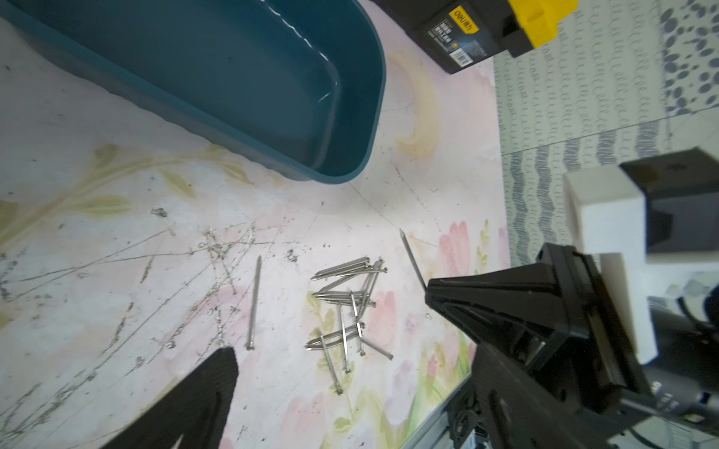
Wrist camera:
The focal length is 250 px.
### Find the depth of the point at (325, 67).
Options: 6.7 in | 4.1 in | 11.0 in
11.0 in

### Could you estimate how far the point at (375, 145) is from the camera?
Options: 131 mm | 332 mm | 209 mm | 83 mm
332 mm

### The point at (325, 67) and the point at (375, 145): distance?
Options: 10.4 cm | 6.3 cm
10.4 cm

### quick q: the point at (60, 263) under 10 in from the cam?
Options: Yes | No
Yes

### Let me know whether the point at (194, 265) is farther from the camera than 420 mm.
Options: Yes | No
No

